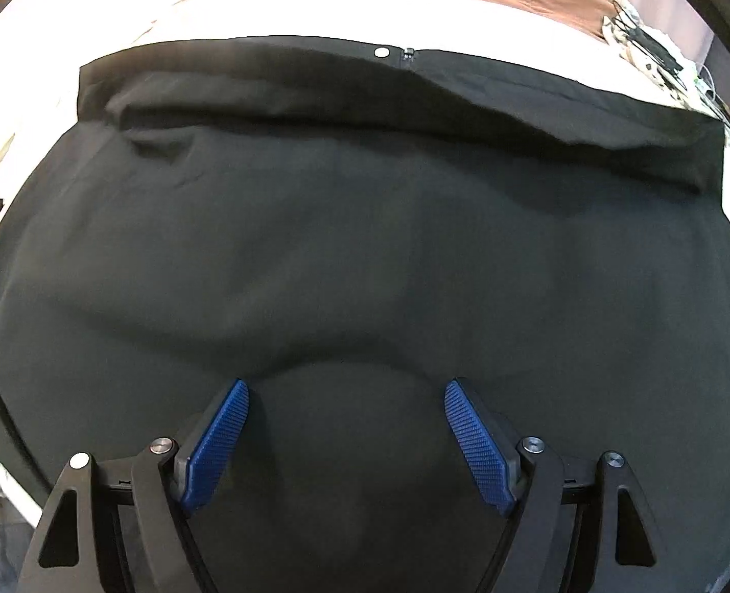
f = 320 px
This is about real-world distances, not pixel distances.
1. Could you work out the distance between the point at 203,434 and the point at 146,479?
Roughly 2.6 cm.
2. Quick one: depth of the point at 154,455?
Roughly 6.3 cm.
3. Could you work out the distance between the point at 122,479 and the point at 154,455?
Roughly 1.3 cm.
4. How much farther from the camera is the point at 203,434 than the point at 122,479?
Roughly 2.4 cm.
5. Is the point at 146,479 more than 9 cm from where the picture was taken?
No.
6. How far is the point at 502,493 from where the picture was taken?
Roughly 6.3 cm.
7. Range to the point at 115,465?
Roughly 6.0 cm.
